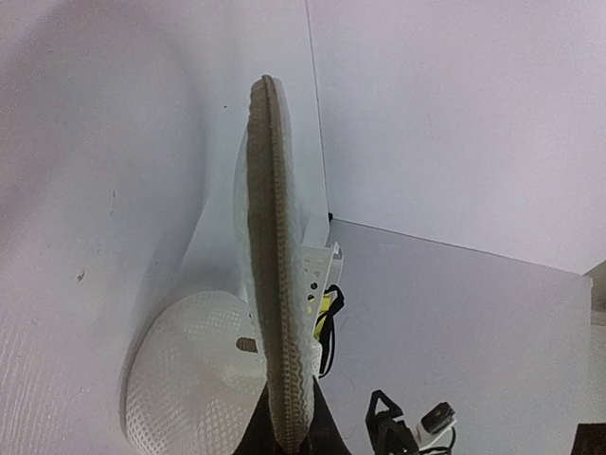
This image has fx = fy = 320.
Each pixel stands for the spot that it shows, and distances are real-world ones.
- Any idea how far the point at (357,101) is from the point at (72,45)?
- 513 millimetres.
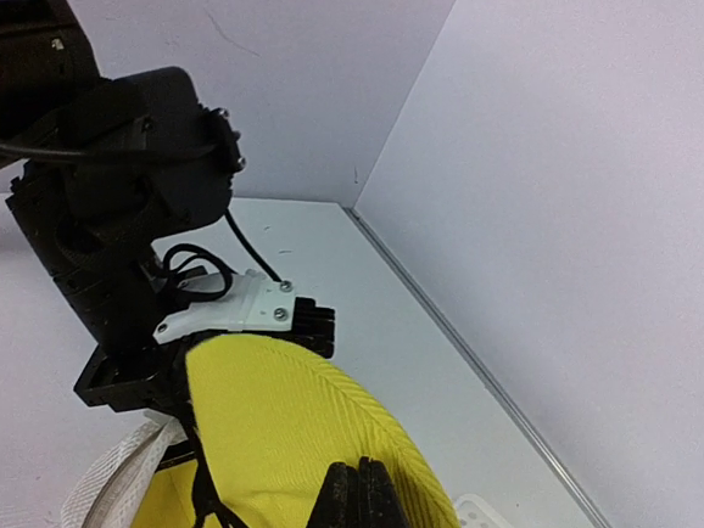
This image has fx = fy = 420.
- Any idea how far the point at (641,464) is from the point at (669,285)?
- 247 millimetres.
